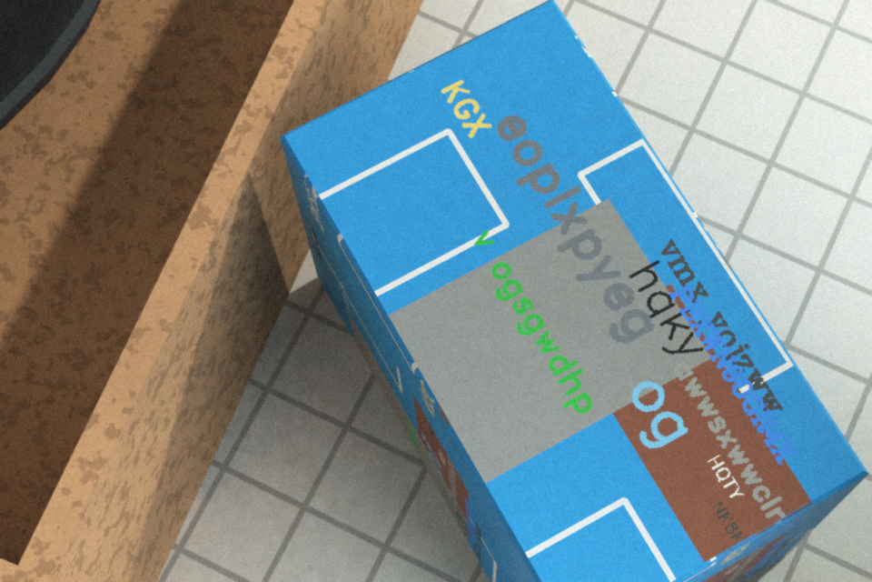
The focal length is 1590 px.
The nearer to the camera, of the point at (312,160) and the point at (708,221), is the point at (312,160).
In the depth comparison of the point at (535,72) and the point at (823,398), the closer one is the point at (535,72).
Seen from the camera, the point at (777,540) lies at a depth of 31.5 cm.
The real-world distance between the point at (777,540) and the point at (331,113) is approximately 12.2 cm.
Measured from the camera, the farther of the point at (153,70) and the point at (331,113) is the point at (153,70).
